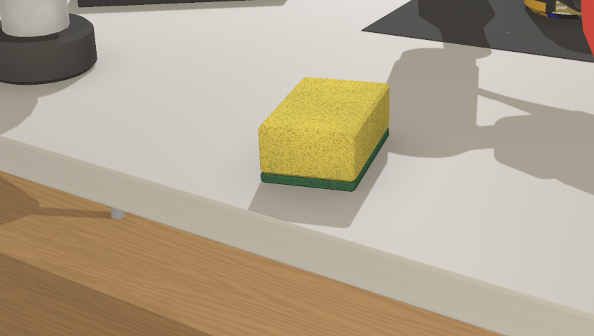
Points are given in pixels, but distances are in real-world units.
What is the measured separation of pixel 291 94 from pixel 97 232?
1485 mm

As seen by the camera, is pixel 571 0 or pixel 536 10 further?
pixel 536 10

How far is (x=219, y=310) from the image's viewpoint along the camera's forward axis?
186.6cm

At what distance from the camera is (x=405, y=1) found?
1055 mm

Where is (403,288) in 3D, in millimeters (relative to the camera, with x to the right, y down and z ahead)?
(58, 66, 601)

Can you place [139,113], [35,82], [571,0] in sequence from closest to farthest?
[571,0], [139,113], [35,82]

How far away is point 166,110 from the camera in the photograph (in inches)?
31.82

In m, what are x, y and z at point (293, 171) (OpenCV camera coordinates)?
(-0.002, 0.002, 0.678)

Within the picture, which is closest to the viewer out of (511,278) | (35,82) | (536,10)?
(511,278)

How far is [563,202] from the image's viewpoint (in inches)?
25.57

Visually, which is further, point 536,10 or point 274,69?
point 536,10

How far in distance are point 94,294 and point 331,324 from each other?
0.431 metres

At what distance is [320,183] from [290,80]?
202mm

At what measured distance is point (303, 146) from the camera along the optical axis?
0.669m

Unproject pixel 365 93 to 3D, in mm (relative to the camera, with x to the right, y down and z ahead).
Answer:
(45, -49, 719)

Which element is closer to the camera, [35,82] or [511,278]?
[511,278]

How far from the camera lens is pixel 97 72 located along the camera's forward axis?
2.929 feet

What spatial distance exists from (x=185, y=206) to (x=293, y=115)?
0.088 meters

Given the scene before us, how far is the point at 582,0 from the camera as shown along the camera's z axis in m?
0.716

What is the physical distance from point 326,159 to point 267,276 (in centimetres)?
131.6

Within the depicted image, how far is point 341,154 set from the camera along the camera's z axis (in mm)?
663

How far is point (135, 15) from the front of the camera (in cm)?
104.1

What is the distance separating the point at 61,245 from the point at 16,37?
1.277 metres
